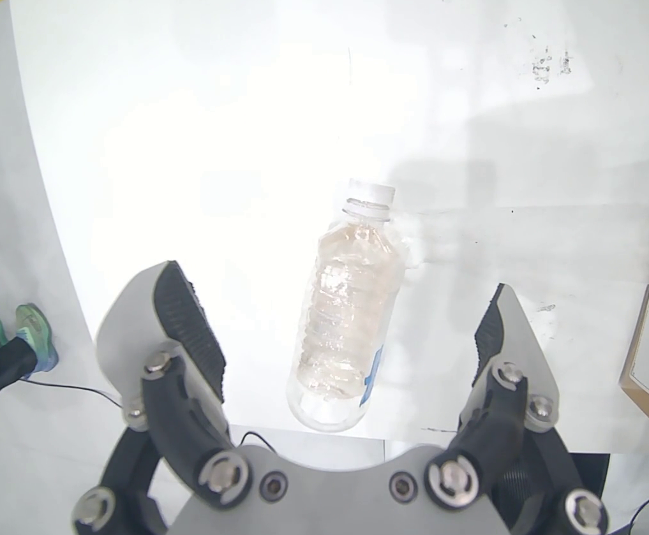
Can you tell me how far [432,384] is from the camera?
10.42 inches

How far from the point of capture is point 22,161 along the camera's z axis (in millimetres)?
971

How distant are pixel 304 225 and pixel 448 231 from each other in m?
0.110

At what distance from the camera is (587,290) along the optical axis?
0.213 metres

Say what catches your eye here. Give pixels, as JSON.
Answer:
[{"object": "clear plastic water bottle", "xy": [347, 290]}]

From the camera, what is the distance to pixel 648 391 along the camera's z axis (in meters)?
0.181

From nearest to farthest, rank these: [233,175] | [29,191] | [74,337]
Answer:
1. [233,175]
2. [29,191]
3. [74,337]

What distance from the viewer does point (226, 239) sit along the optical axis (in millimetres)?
261

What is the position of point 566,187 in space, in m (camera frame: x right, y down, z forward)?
(0.167, -0.055, 0.197)

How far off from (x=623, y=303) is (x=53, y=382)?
181.1cm

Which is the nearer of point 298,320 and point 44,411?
point 298,320

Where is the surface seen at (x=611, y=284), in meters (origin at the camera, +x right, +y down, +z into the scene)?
(0.216, 0.013, 0.208)

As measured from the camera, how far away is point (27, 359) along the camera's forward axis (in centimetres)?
111.4

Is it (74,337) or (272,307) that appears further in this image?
(74,337)

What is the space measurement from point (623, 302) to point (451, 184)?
0.535ft

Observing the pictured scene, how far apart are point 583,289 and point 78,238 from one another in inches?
17.20

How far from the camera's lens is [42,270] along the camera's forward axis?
1090mm

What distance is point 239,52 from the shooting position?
0.700 feet
